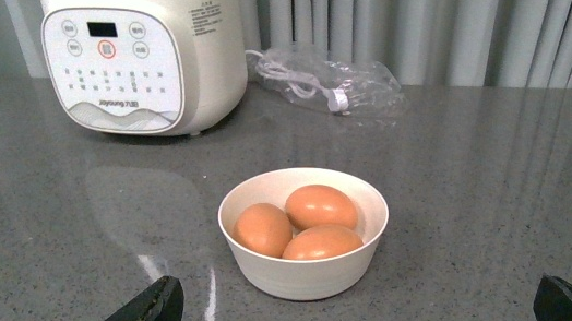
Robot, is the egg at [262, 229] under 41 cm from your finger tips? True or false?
True
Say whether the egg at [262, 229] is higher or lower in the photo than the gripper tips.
Higher
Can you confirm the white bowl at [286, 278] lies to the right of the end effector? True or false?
False
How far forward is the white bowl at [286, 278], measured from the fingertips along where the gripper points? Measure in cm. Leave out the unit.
13.0
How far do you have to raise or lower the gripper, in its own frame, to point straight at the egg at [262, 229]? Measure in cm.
down: 9.9
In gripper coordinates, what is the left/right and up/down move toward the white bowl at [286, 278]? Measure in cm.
left: 2.6, down: 11.2
